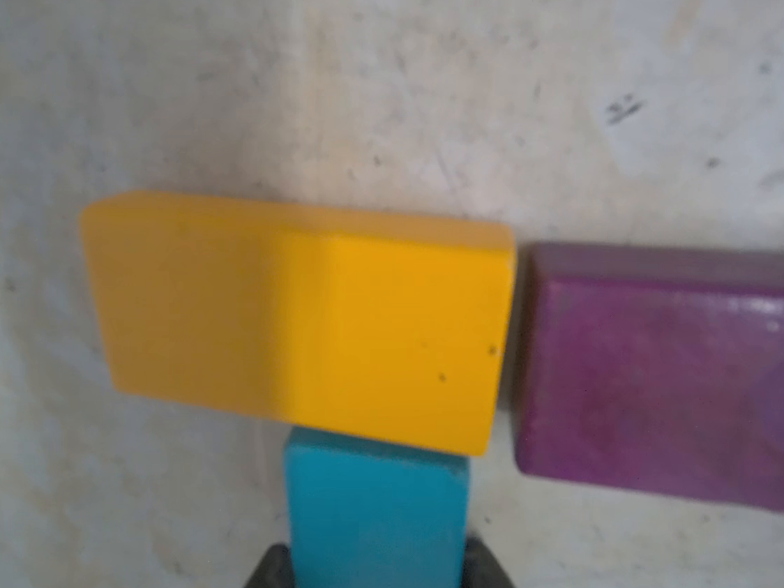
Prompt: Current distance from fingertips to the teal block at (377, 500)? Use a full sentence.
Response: The Euclidean distance from the gripper fingertips to the teal block at (377, 500) is 1.3 inches.

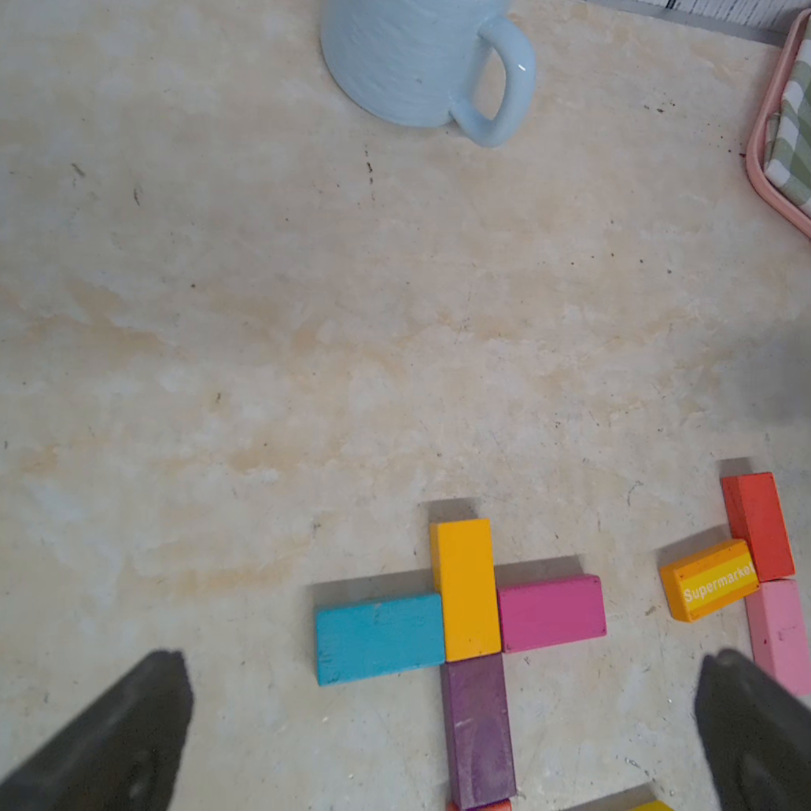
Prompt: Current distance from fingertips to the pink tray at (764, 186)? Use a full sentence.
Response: The Euclidean distance from the gripper fingertips to the pink tray at (764, 186) is 17.4 inches.

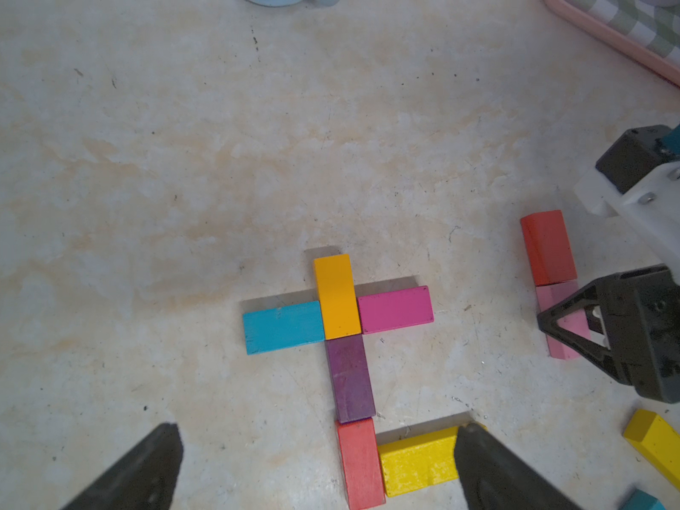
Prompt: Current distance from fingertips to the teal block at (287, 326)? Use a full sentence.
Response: The Euclidean distance from the gripper fingertips to the teal block at (287, 326) is 4.8 inches.

